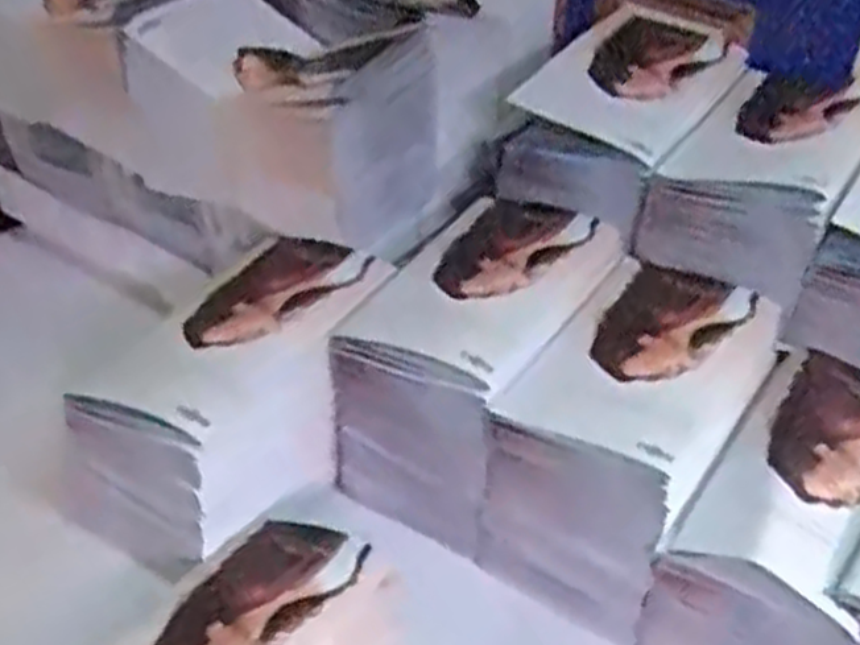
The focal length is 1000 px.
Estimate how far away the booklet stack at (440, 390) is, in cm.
64.5
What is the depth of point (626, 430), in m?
0.546
